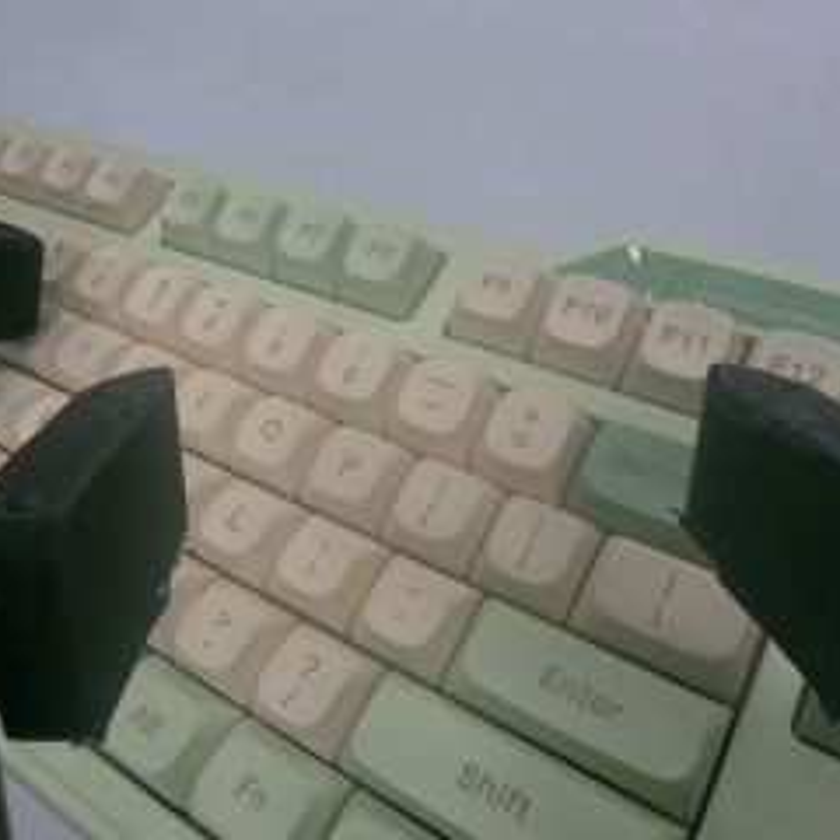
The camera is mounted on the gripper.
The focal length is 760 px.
(1) Which is closer to where the photo was taken from, the keyboard or the Enter key? Answer in JSON.
Solution: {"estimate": "Enter key"}
(2) What's the spatial distance between the Enter key near (x=589, y=673) and the keyboard near (x=554, y=316)? (in metres) Answer in JSON.
Solution: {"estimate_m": 0.067}
(3) Teleop here, how wide is the Enter key so I can set the jaws? (in metres) Answer in JSON.
Solution: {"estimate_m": 0.017}
